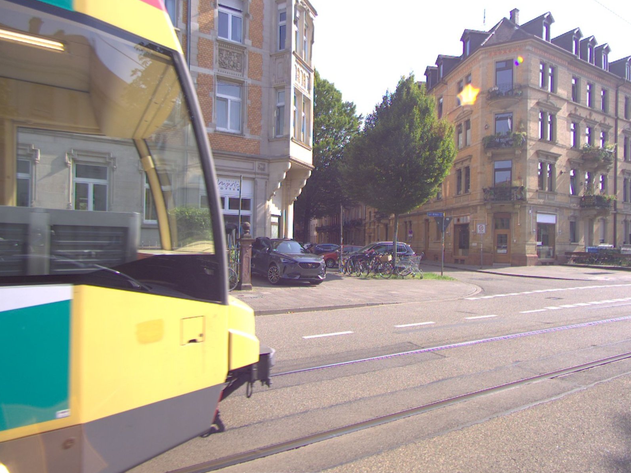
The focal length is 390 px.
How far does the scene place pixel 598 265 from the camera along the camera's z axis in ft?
91.7

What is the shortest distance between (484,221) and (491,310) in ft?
70.8

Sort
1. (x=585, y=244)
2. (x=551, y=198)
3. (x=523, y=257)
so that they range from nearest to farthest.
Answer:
(x=523, y=257)
(x=551, y=198)
(x=585, y=244)

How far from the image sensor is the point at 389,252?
18567mm

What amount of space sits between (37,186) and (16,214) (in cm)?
14

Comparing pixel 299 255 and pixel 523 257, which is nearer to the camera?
pixel 299 255

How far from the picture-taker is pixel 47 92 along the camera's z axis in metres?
1.72

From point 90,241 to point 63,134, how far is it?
0.49m

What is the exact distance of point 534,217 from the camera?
29581 mm

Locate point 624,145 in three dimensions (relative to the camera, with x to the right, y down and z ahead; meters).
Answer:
(28.63, -8.13, 37.51)

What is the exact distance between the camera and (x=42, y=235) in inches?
67.5

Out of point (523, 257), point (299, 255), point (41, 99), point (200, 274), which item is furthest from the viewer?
point (523, 257)

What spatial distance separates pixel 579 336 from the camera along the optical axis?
22.8 ft

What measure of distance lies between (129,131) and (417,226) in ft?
124

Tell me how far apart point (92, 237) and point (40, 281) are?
28 centimetres

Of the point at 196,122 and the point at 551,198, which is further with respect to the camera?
the point at 551,198

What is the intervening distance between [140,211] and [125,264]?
7.07ft

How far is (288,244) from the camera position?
273cm

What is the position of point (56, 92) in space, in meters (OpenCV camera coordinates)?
(-1.19, -0.64, 1.76)

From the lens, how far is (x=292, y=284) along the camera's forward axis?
2.80 meters

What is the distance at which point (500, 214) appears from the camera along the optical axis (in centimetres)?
2930

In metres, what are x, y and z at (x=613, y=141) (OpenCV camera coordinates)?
(26.45, -8.10, 35.91)

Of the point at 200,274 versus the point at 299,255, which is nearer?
the point at 200,274
